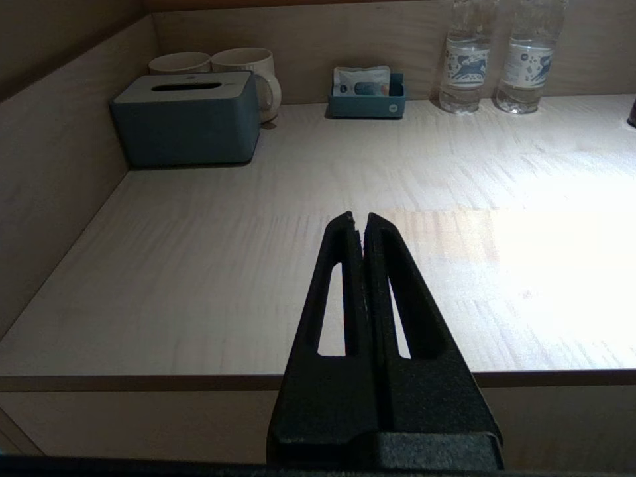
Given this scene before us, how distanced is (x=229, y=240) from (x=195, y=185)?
0.424 feet

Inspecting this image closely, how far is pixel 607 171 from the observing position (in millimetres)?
514

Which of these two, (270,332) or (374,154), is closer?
(270,332)

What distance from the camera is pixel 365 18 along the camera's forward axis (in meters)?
0.64

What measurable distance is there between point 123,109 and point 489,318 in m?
0.47

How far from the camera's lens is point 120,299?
1.255 ft

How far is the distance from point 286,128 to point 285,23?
0.16 m

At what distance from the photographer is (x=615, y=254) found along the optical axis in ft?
1.30

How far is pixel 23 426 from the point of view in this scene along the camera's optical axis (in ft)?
1.19

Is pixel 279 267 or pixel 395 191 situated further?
pixel 395 191

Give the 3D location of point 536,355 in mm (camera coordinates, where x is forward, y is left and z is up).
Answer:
(313, -162, -86)

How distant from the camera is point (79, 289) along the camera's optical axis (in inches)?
15.61

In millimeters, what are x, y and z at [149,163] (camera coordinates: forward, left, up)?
(565, 221, 99)

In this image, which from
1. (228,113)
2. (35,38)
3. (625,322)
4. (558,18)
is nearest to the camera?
(625,322)

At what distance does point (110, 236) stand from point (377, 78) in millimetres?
441

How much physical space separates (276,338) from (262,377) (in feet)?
0.11

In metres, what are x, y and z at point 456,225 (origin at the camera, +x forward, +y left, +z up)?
(0.441, -0.143, 0.013)

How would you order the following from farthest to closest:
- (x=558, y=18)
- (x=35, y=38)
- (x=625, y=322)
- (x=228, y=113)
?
(x=558, y=18)
(x=228, y=113)
(x=35, y=38)
(x=625, y=322)

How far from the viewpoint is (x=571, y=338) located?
0.32 m

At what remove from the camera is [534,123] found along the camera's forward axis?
0.63m

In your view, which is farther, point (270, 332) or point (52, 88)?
point (52, 88)

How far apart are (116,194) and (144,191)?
1.37 inches

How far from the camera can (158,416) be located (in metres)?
0.34
